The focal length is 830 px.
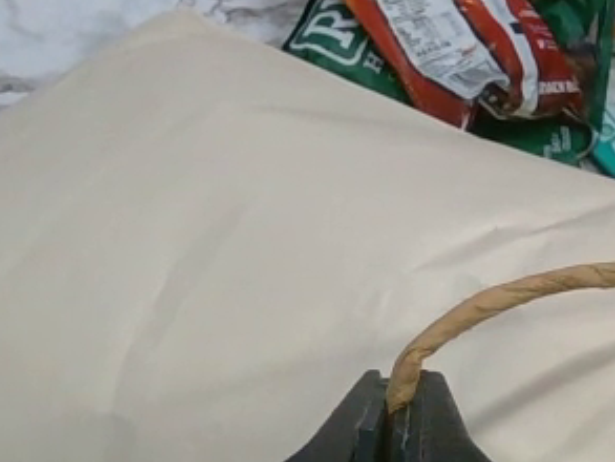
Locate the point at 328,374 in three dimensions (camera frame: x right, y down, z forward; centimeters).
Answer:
(0.5, 3.4, 19.3)

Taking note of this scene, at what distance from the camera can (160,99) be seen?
29.9 cm

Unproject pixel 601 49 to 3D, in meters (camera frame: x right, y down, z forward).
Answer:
(0.215, -0.134, 0.589)

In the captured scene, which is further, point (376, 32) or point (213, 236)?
point (376, 32)

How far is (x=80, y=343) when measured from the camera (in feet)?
0.72

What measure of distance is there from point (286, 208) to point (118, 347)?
58 mm

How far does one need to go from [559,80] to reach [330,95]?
1.040 ft

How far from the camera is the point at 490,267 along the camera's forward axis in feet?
0.64

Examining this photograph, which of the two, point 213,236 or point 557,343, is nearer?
point 557,343

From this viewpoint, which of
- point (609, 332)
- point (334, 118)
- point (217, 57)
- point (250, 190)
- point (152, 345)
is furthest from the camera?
point (217, 57)

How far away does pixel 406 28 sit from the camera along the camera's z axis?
55.1 centimetres

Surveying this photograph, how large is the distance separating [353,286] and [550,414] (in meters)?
0.06

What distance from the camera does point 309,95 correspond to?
11.88 inches

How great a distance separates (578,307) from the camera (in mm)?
174

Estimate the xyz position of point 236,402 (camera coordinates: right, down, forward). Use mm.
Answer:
(-17, 41, 198)

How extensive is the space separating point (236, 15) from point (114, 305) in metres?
0.41

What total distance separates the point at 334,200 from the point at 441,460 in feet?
0.47

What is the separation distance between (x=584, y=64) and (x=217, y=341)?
472 mm

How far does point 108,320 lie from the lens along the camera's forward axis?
0.22 meters

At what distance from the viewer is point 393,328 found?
7.58 inches

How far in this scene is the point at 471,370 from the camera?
0.558 feet

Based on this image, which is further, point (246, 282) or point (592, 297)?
point (246, 282)

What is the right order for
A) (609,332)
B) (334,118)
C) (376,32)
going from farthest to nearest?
(376,32)
(334,118)
(609,332)
